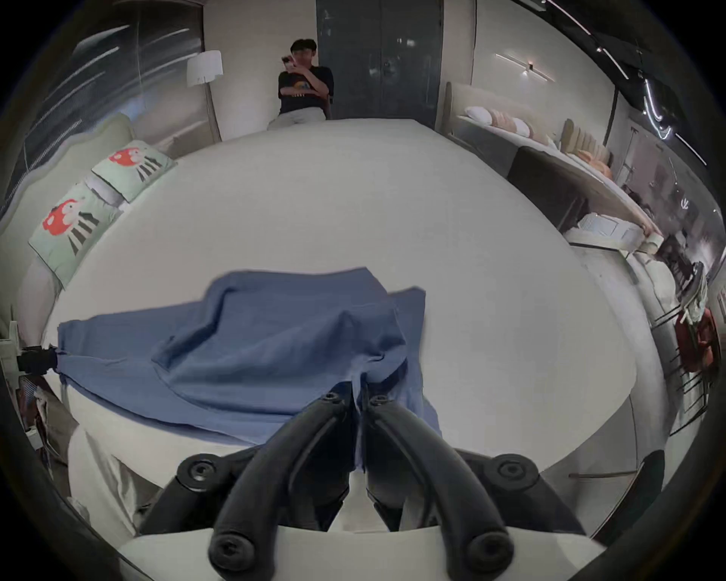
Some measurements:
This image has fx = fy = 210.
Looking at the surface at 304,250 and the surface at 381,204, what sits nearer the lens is the surface at 304,250.
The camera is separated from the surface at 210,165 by 587 mm.
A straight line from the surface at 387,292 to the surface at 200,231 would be 336 mm long.
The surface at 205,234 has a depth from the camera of 291 mm.
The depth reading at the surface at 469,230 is 287 mm.
